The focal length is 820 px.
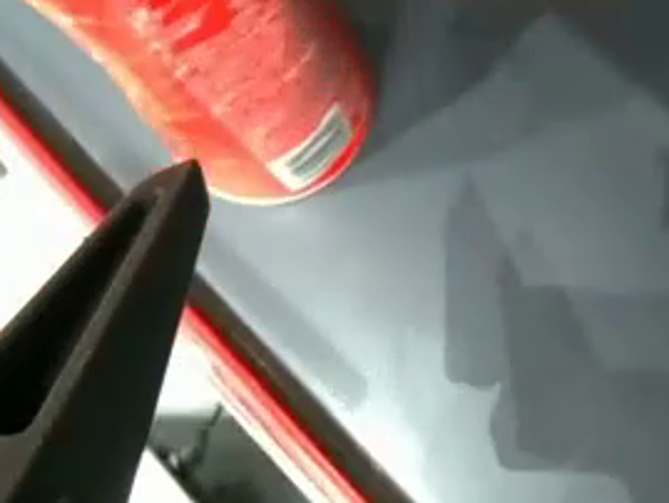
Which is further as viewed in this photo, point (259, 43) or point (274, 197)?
point (274, 197)

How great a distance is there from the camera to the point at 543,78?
0.265m

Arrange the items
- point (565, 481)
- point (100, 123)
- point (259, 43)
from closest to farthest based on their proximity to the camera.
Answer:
point (259, 43)
point (565, 481)
point (100, 123)

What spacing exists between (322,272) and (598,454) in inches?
4.09

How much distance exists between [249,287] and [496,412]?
8.9 centimetres

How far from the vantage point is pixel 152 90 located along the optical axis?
0.619 feet

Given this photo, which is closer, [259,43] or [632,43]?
[259,43]

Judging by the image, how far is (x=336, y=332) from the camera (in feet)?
0.864

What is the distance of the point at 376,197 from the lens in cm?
26.9

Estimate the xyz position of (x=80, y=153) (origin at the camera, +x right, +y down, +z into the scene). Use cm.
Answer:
(-8.4, -3.4, 29.1)

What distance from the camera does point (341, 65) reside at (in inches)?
9.16

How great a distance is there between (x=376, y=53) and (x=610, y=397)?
0.138 metres

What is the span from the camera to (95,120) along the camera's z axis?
29.1cm

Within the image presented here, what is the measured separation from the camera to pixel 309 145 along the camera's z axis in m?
0.240

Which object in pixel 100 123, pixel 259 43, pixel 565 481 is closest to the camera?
pixel 259 43

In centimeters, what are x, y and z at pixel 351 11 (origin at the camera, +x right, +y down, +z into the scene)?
(0.7, -8.4, 28.3)

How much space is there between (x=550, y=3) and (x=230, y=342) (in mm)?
156

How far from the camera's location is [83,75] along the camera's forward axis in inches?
11.56

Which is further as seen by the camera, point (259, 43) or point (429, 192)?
point (429, 192)

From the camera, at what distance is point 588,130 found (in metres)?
0.260

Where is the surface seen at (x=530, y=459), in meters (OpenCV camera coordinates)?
(0.060, 0.064, 0.245)

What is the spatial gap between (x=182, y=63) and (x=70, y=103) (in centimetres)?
13.0

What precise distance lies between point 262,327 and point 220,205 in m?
0.043
